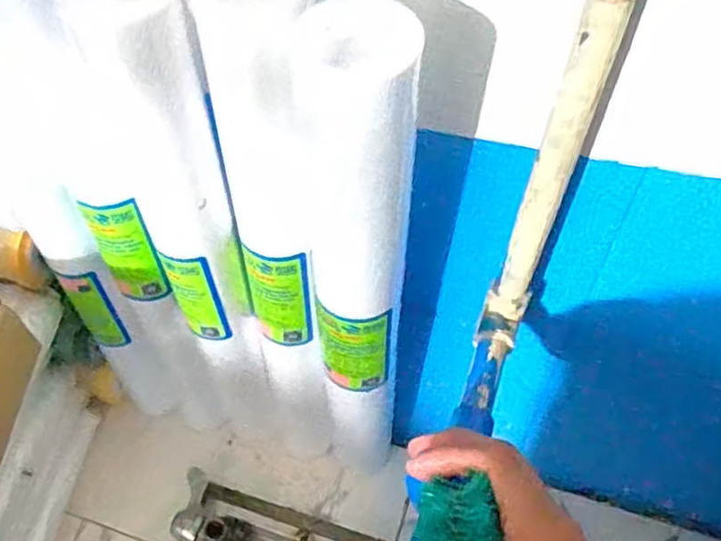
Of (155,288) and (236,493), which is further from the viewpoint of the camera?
(236,493)

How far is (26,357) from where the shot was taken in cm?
51.3

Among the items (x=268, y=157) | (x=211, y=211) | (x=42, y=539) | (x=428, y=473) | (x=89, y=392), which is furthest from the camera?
(x=89, y=392)

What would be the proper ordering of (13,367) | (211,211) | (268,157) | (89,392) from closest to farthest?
(268,157) < (211,211) < (13,367) < (89,392)

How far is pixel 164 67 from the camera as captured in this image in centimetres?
35.1

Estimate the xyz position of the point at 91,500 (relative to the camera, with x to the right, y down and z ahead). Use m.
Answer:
(-0.288, 0.244, 0.675)

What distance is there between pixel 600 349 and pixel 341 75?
0.424 metres

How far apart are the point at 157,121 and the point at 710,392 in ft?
1.666

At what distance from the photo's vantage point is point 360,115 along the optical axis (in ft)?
1.012

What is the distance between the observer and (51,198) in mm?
497

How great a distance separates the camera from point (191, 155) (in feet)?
1.305

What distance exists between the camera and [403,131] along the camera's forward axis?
332 mm

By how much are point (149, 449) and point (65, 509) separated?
103mm

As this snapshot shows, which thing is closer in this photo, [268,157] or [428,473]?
[428,473]

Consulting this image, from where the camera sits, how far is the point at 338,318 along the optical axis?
1.469 ft

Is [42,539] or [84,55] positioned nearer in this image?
[84,55]

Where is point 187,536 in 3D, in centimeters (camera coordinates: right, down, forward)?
(-17.3, 26.4, 63.5)

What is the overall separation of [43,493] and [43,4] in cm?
47.5

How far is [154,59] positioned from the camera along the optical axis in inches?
13.68

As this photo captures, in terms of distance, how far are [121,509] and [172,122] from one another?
472 mm

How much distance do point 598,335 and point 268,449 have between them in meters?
0.356

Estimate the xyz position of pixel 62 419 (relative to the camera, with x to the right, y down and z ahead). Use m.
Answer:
(-0.306, 0.153, 0.654)

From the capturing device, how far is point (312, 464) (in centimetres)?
70.9
